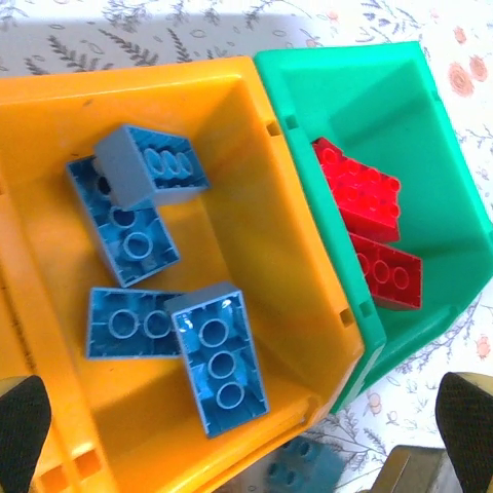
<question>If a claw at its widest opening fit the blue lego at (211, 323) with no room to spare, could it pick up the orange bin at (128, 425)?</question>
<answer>no</answer>
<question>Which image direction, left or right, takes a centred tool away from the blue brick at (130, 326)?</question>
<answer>right</answer>
